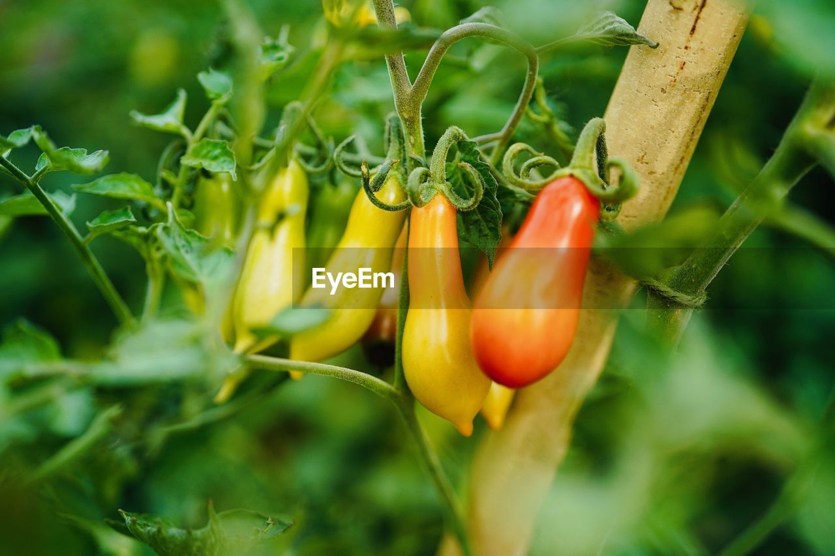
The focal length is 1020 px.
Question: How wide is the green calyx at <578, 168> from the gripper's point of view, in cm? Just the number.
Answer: 3.3

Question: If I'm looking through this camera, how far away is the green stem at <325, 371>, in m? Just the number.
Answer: 0.263

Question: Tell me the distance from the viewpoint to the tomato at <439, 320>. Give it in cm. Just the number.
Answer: 25.9

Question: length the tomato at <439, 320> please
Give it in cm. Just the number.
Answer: 6.1

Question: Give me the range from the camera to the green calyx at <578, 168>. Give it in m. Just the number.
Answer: 0.251

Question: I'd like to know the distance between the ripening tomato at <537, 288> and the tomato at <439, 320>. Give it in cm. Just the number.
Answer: 2.9

